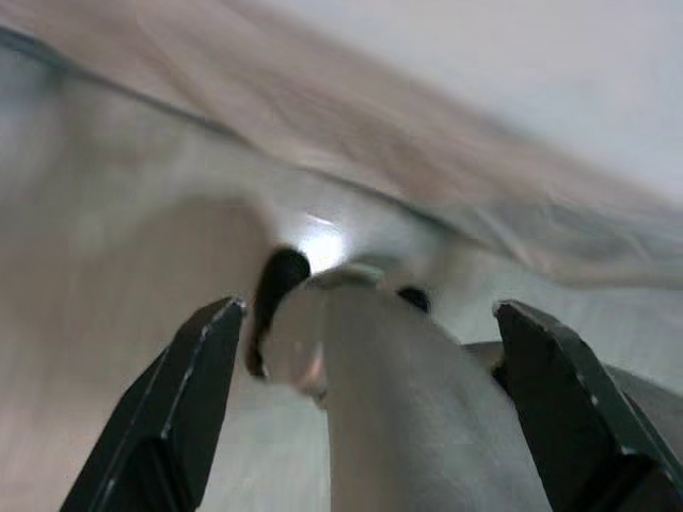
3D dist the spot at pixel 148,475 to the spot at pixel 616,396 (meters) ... 0.08
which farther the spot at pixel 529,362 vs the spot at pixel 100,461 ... spot at pixel 529,362
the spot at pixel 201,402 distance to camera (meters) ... 0.08
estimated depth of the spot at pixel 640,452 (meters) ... 0.07
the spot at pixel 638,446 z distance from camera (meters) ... 0.07
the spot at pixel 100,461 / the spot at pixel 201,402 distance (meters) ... 0.02
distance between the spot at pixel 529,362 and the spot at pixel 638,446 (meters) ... 0.03
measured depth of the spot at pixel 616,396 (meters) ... 0.07
